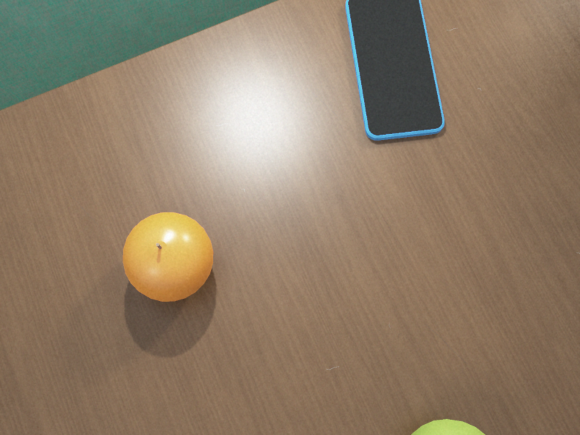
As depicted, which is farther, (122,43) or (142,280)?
(122,43)

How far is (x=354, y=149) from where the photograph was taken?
0.564 meters

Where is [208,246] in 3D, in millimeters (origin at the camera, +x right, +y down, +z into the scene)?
(-63, 23, 497)

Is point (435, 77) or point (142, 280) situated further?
point (435, 77)

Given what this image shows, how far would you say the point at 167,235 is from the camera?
479mm

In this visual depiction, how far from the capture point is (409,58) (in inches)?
22.78

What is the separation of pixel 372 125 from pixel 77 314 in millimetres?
297

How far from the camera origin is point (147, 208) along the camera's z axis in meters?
0.551

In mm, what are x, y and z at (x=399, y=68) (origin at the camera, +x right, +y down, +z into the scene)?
(98, -134, 576)

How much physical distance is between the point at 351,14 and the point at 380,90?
0.081 metres

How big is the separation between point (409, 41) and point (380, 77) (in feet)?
0.149

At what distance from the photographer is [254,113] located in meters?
0.574

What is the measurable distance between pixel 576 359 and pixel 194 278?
1.023 ft

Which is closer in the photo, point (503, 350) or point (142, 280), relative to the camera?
point (142, 280)

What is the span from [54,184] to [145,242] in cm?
13.4

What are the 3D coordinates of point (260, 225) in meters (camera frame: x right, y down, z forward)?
(-0.025, 0.007, 0.546)

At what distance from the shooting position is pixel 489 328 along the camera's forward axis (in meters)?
0.522

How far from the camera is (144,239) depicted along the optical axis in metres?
0.479

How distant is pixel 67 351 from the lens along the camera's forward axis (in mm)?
519

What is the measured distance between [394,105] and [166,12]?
1.202 ft

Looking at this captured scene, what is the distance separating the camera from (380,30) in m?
0.587

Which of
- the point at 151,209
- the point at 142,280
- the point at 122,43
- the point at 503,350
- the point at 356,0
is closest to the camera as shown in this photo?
the point at 142,280

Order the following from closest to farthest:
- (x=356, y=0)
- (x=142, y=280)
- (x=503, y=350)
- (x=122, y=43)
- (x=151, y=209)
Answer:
(x=142, y=280) < (x=503, y=350) < (x=151, y=209) < (x=356, y=0) < (x=122, y=43)
